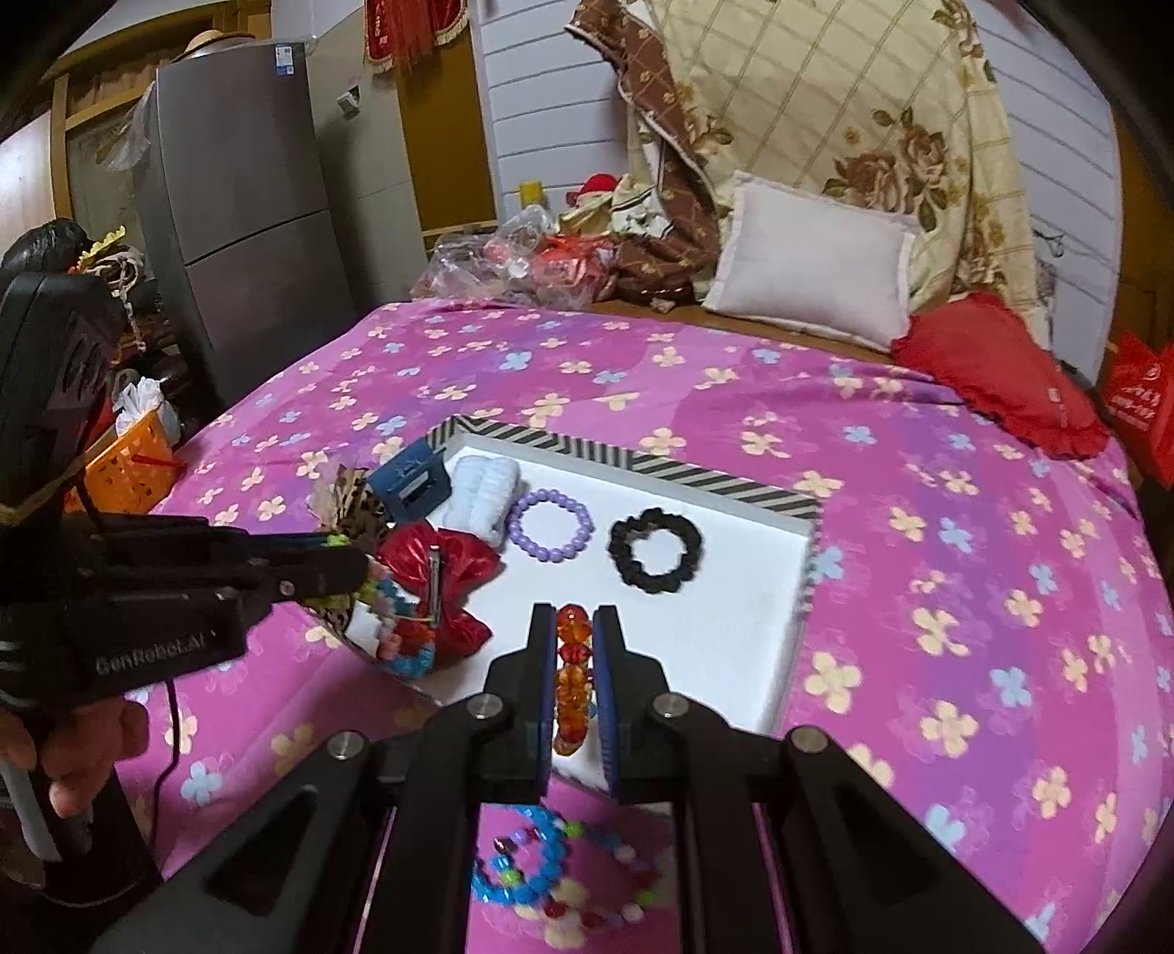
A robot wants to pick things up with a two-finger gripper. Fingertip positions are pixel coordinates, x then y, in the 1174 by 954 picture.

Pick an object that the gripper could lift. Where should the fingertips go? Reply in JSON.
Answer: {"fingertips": [[592, 552], [715, 559]]}

